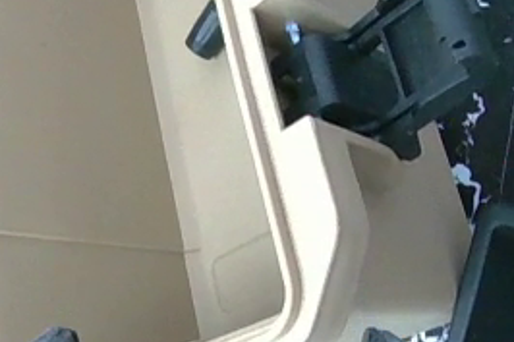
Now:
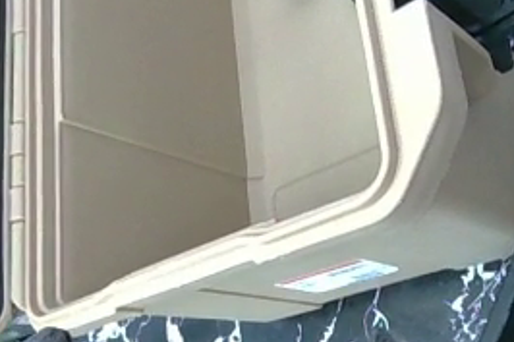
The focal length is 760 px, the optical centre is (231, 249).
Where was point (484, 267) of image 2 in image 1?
[426, 334]
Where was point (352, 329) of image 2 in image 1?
out of view
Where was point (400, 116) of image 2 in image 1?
[299, 246]
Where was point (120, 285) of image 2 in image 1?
out of view
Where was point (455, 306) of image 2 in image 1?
out of view
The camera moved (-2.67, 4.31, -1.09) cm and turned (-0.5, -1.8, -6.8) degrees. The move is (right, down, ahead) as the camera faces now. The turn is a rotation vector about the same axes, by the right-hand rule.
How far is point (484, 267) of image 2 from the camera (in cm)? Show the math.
In image 1: (426, 334)
Lens distortion: small
Corrected for the turn = (426, 334) rotated by (0.5, 1.8, 6.8) degrees = (440, 352)
Parallax in y = 352 - 267 = 85 px
Pixels from centre = 352 - 249 = 103 px
Depth = (focal length * move down - pixels from centre * move ahead) / parallax = (760 * 4.31 - 103 * (-1.09)) / 85 = (3275.6 - (-112.27)) / 85 = 3387.87 / 85 = 39.9 cm
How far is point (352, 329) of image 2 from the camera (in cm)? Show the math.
In image 1: out of view, so can't triangulate
Depth: about 45.9 cm
